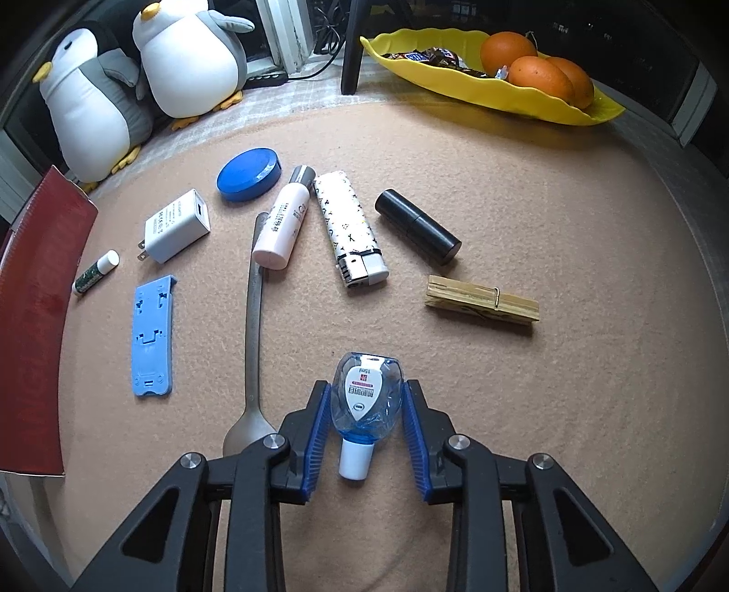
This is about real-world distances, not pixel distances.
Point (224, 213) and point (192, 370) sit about 11.3 cm from each other.
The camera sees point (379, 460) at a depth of 12.0 cm.
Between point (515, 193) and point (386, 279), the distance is 11.7 cm.
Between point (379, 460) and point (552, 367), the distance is 10.3 cm.
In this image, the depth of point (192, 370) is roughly 14.1 cm.
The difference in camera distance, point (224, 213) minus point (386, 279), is 2.8 cm.
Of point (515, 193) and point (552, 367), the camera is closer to point (552, 367).
